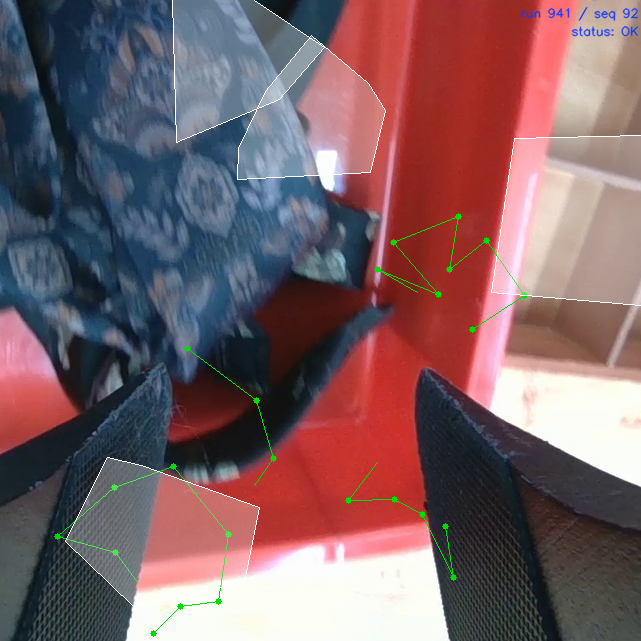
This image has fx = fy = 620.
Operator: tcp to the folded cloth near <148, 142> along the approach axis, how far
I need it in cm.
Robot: around 5.7 centimetres
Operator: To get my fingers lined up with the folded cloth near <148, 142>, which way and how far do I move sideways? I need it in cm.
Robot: 3.8 centimetres to the left
